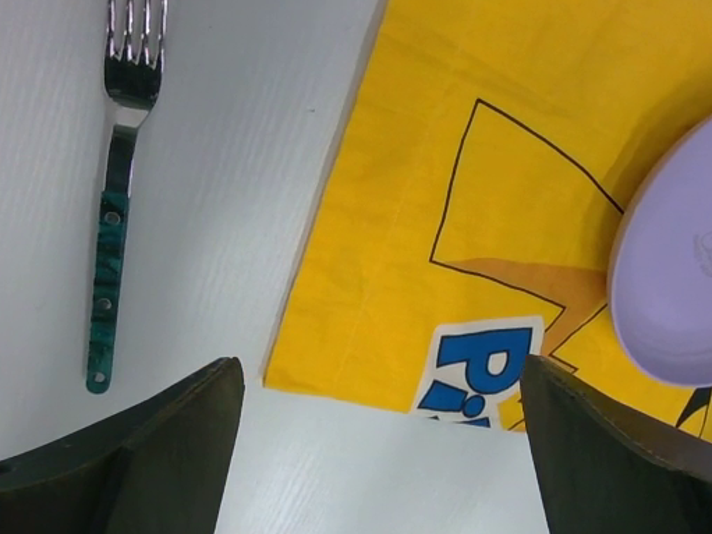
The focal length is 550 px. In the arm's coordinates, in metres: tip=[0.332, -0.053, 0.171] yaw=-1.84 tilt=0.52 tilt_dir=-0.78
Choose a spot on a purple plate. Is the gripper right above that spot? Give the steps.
Purple plate: pixel (711, 285)
Where the gripper would land: (304, 220)
Offset right in the image ≈ 0.272 m
Offset up in the image ≈ -0.064 m
Image right, in the arm's axes = (cos(yaw), sin(yaw)) = (cos(-1.84), sin(-1.84)) = (-0.266, -0.964)
Image up, in the arm's axes = (-sin(yaw), cos(yaw)) = (0.964, -0.266)
Move = offset right * image right + offset up * image up = 0.272 * (-0.266, -0.964) + (-0.064) * (0.964, -0.266) = (-0.134, -0.245) m
New position = tip + move = (0.332, -0.053) + (-0.134, -0.245) = (0.198, -0.298) m
Distance to move = sqrt((-0.134)^2 + (-0.245)^2) = 0.279 m
Lined up (within 0.02 m)? 0.279 >= 0.02, so no
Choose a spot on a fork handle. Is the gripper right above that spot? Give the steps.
Fork handle: pixel (113, 201)
Where the gripper would land: (304, 220)
Offset right in the image ≈ -0.089 m
Offset up in the image ≈ 0.019 m
Image right, in the arm's axes = (cos(yaw), sin(yaw)) = (cos(-1.84), sin(-1.84)) = (-0.266, -0.964)
Image up, in the arm's axes = (-sin(yaw), cos(yaw)) = (0.964, -0.266)
Move = offset right * image right + offset up * image up = -0.089 * (-0.266, -0.964) + 0.019 * (0.964, -0.266) = (0.042, 0.081) m
New position = tip + move = (0.332, -0.053) + (0.042, 0.081) = (0.374, 0.028) m
Distance to move = sqrt(0.042^2 + 0.081^2) = 0.091 m
Lined up (within 0.02 m)? 0.091 >= 0.02, so no
